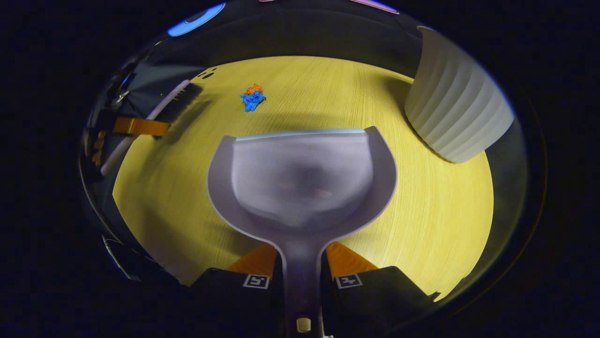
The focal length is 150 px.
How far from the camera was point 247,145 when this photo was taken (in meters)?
0.183

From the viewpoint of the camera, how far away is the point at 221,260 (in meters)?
0.139

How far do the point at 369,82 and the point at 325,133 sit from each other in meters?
0.227

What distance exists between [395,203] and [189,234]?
280 millimetres

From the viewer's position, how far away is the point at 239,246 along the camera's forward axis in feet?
0.483

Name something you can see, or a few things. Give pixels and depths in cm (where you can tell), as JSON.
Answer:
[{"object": "broom", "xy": [161, 107]}, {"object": "lilac dustpan", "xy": [300, 178], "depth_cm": 16.9}, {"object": "trash", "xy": [252, 97], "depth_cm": 21.8}, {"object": "white ribbed garbage bin", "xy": [454, 108]}]

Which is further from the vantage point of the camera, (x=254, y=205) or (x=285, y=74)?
(x=285, y=74)

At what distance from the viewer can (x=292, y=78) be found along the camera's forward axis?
0.266 meters

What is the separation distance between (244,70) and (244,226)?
1.454 feet

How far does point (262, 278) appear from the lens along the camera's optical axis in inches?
2.51

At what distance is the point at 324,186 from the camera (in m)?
0.163

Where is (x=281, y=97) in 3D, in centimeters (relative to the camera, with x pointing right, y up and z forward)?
(-3.3, 15.2, 23.7)

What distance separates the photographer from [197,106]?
26.3 cm

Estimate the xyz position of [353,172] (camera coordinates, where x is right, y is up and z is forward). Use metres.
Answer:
(0.060, 0.000, 0.164)

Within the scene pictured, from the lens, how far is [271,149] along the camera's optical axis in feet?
0.587

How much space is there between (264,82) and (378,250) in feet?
1.274

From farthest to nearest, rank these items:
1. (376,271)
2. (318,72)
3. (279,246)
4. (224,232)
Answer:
(318,72) > (224,232) > (279,246) > (376,271)

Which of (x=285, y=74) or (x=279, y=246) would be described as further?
(x=285, y=74)
